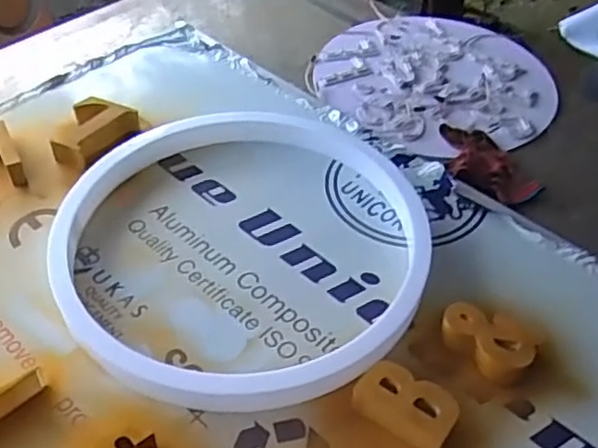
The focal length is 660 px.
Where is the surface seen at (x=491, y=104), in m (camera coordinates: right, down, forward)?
(0.370, -0.230, 1.267)

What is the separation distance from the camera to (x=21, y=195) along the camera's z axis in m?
1.013

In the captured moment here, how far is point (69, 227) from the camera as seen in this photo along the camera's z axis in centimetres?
89.6

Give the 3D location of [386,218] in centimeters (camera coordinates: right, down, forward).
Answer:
(13.2, -0.9, 100.1)

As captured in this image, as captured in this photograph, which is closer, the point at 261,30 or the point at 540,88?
the point at 540,88

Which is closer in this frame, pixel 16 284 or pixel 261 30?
pixel 16 284

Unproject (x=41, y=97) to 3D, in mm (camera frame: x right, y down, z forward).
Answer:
(-447, -219, 1157)

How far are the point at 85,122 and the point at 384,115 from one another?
0.526 meters

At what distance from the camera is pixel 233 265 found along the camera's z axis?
920 mm

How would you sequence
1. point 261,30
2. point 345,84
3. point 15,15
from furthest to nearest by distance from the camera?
1. point 15,15
2. point 261,30
3. point 345,84

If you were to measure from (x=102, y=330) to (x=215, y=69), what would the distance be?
0.642m

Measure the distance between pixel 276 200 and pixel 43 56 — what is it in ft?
1.984

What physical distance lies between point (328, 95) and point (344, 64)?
11.5 centimetres

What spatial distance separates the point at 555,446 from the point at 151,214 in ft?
2.054

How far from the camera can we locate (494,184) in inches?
43.23

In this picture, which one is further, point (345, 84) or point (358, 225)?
point (345, 84)

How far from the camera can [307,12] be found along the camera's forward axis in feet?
5.148

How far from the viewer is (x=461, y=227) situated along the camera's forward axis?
984 mm

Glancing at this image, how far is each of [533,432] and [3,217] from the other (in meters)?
0.779

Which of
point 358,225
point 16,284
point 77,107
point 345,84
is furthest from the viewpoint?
point 345,84

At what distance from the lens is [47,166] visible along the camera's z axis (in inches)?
41.00

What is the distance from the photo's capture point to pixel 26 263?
2.987 feet

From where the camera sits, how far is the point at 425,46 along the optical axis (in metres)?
1.406
